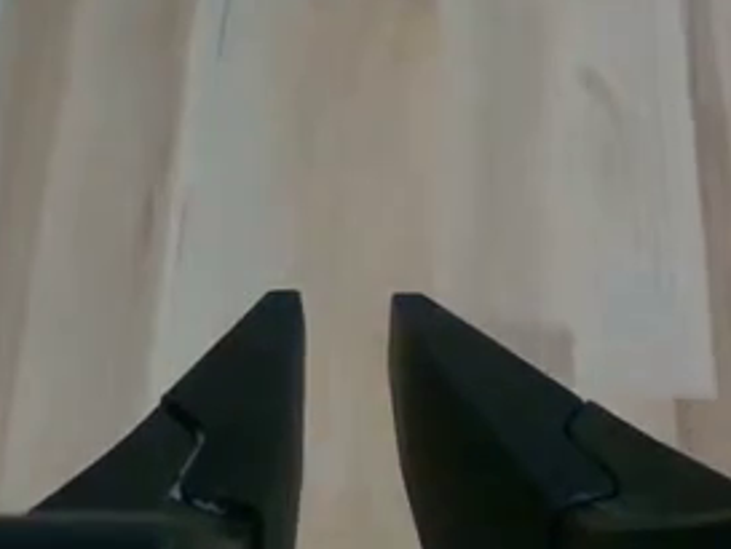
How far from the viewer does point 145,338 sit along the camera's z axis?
28.1cm

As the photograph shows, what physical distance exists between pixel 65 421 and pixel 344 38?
16.2cm

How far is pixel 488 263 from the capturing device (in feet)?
0.96

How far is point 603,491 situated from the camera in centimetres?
6.4

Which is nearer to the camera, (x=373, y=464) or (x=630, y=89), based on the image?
(x=373, y=464)

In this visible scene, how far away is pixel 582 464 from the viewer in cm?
6.8

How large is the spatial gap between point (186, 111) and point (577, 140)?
13.6cm

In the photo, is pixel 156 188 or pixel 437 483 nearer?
pixel 437 483

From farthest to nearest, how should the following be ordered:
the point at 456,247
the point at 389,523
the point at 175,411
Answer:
the point at 456,247
the point at 389,523
the point at 175,411

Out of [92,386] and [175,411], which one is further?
[92,386]

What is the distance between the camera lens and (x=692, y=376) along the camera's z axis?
28.5 centimetres

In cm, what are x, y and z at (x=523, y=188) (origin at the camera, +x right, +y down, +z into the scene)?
(5.2, -2.9, 29.9)

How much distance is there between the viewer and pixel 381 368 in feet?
0.92

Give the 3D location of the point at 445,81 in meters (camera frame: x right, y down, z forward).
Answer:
(0.028, -0.068, 0.308)

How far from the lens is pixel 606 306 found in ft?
0.95

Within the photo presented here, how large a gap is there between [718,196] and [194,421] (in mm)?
265

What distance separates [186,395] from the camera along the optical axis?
78mm

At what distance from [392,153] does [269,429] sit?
23.5cm

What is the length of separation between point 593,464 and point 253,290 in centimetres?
22.5

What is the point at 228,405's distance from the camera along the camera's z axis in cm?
7.6

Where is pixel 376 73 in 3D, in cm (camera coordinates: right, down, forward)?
(0.3, -7.2, 30.8)

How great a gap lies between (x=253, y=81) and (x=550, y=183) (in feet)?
0.36

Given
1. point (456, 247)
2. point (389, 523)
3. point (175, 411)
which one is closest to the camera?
point (175, 411)
